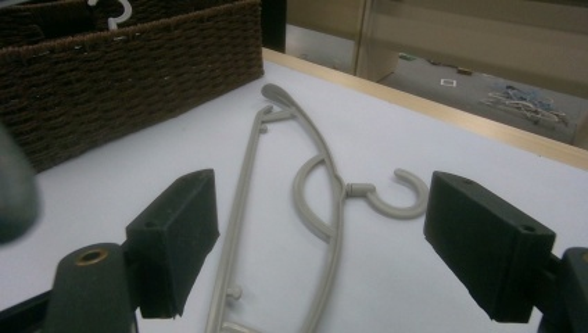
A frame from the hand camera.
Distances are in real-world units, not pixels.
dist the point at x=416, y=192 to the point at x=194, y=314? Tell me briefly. 23.1 centimetres
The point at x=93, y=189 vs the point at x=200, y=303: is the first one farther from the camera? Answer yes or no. Yes
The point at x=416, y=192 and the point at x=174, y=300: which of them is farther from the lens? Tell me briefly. My answer is the point at x=416, y=192.
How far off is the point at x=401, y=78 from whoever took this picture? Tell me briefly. It's 211.7 centimetres away.
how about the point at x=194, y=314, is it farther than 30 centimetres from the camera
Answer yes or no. No
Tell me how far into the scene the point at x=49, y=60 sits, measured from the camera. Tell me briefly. Somewhere near 29.3 centimetres.
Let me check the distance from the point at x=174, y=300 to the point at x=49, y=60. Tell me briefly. 33.5 centimetres or so.
